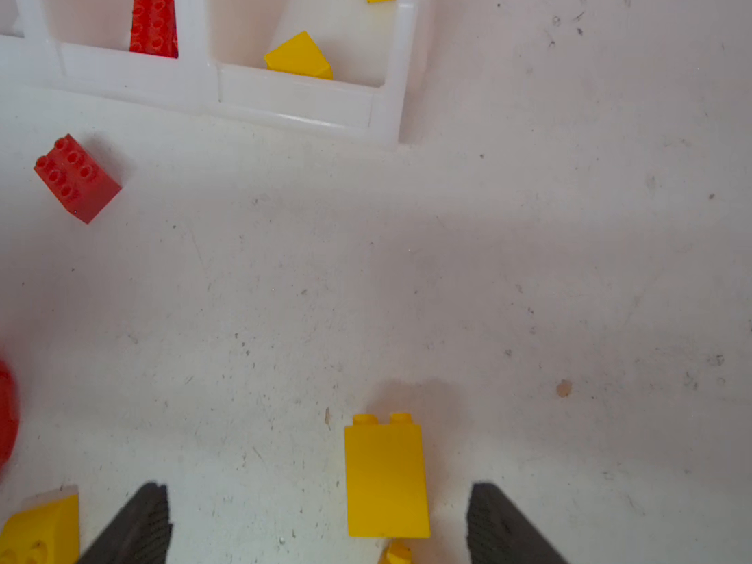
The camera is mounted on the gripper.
how far ahead along the gripper direction is the long red lego at x=83, y=187
Options: 33.2 inches | 16.8 inches | 4.3 inches | 8.5 inches
Answer:
8.5 inches
What's the lateral misalignment of the long red lego at x=83, y=187 relative to the jaws?
Options: right 5.9 inches | left 5.9 inches
Answer:
left 5.9 inches
